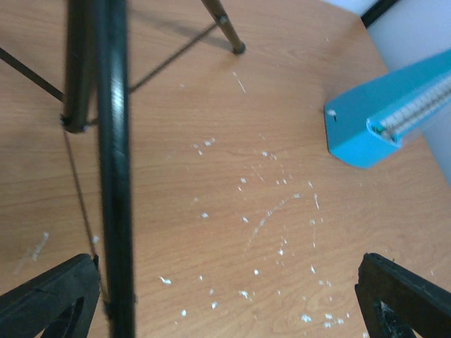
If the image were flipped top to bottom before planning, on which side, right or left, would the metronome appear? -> Right.
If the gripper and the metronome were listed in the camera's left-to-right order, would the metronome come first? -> No.
